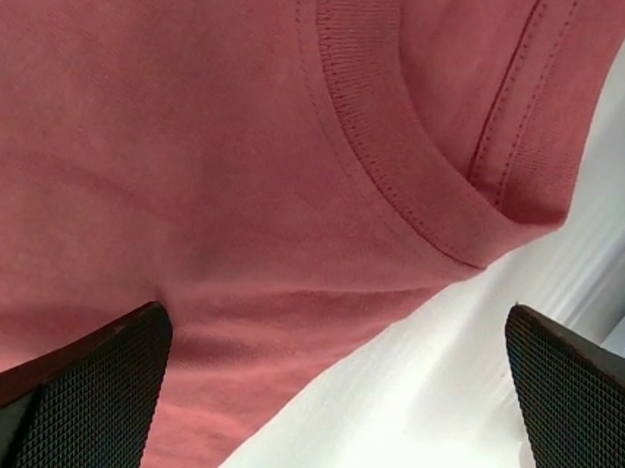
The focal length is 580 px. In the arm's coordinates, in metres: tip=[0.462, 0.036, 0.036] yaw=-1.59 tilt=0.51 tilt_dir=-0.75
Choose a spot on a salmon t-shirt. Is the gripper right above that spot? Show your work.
Salmon t-shirt: at (275, 114)
Spot straight below the gripper: (317, 283)
Error right in the picture ≈ -0.009 m
Error up in the picture ≈ 0.049 m
Picture right, in the arm's axes = (cos(yaw), sin(yaw)) = (cos(-1.59), sin(-1.59)) = (-0.019, -1.000)
Picture up, in the arm's axes = (-sin(yaw), cos(yaw)) = (1.000, -0.019)
Move = error right * picture right + error up * picture up = -0.009 * (-0.019, -1.000) + 0.049 * (1.000, -0.019) = (0.049, 0.008) m
New position = tip + move = (0.462, 0.036) + (0.049, 0.008) = (0.511, 0.044) m
Distance to move = sqrt(0.049^2 + 0.008^2) = 0.050 m
Lined up (within 0.02 m)? 0.050 >= 0.02, so no
